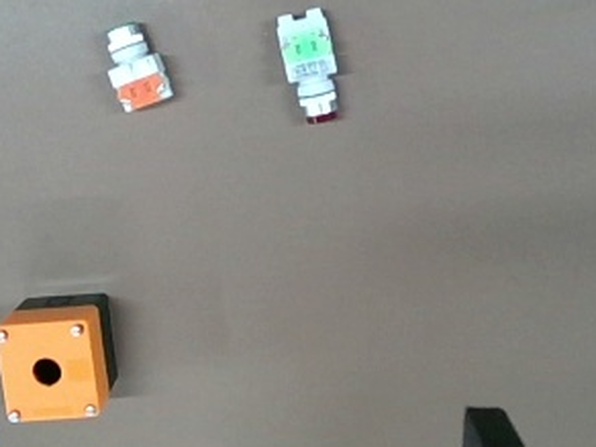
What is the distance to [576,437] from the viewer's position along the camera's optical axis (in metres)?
0.680

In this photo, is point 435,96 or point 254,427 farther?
point 254,427

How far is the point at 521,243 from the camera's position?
2.095 feet

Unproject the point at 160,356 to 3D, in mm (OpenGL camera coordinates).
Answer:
(-114, -109, -662)

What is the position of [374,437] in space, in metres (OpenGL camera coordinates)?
(0.063, -0.178, -0.680)

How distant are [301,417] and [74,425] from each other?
191mm

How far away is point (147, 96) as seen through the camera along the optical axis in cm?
58.3

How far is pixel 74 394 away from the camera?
60.3 centimetres

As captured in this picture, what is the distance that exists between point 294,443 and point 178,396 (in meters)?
0.105

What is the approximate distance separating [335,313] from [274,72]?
20.1 centimetres

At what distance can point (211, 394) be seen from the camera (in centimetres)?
67.1

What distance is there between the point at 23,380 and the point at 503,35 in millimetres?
448

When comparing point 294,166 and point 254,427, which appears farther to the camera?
point 254,427

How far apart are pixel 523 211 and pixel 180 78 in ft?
0.950

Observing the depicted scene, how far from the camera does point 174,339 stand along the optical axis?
2.162 feet

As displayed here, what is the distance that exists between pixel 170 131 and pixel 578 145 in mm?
319

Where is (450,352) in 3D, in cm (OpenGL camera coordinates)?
(12.4, -10.4, -66.1)

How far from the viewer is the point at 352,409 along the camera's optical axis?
67.3cm

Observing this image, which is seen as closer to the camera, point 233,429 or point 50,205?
point 50,205

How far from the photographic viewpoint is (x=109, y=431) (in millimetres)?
679

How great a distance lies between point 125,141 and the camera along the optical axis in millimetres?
618
